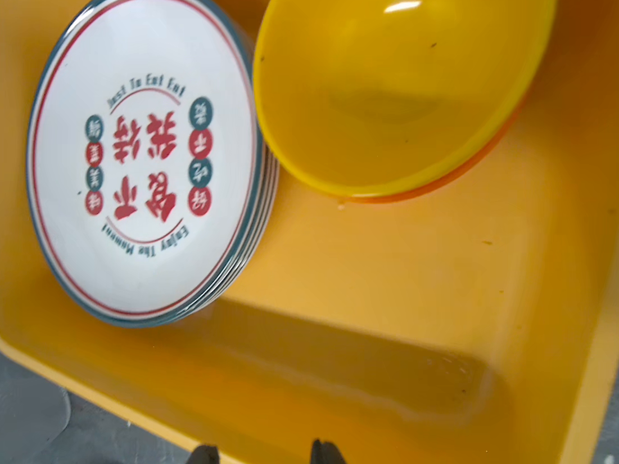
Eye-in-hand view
Query: is the robot's hand on the left or right of the yellow-orange plastic bin at column 376, row 319 in this shot?
Result: left
Query: Which way should the gripper move sideways to get away from the yellow bowl at column 407, row 44, left or right?
Result: left
Query: Tell me whether the yellow-orange plastic bin at column 376, row 319 needs to go down or up in the image to reach the yellow bowl at column 407, row 44.
Result: up
